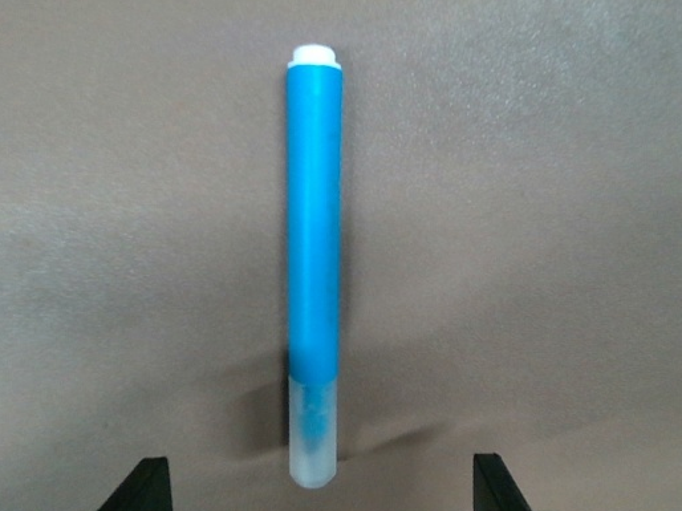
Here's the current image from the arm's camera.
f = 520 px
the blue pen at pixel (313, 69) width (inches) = 0.6
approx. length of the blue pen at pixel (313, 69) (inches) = 5.2
